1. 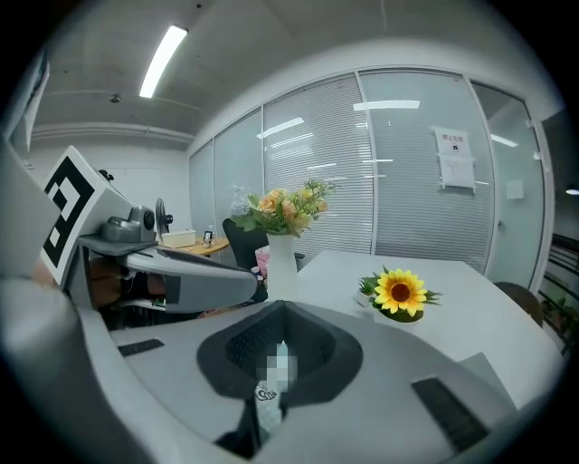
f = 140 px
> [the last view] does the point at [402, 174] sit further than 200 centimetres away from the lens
no
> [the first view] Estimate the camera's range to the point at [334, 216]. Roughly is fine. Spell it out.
one hundred sixteen centimetres
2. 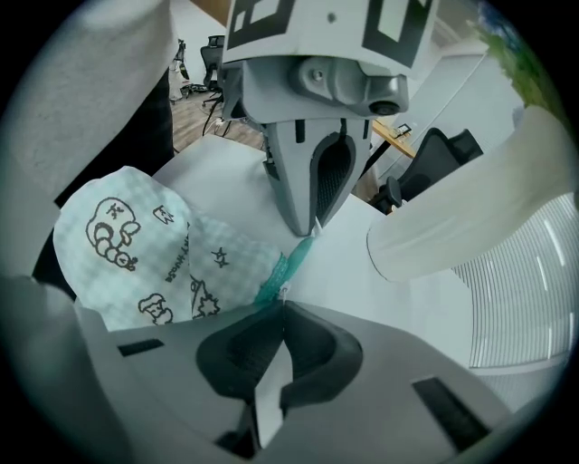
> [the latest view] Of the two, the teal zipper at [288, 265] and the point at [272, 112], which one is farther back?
the teal zipper at [288, 265]
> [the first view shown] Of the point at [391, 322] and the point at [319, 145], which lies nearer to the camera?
the point at [391, 322]
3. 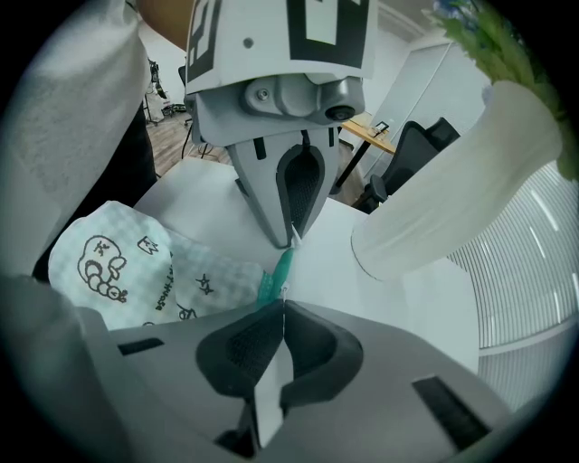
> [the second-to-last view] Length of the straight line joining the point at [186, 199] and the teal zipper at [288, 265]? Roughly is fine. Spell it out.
twelve centimetres
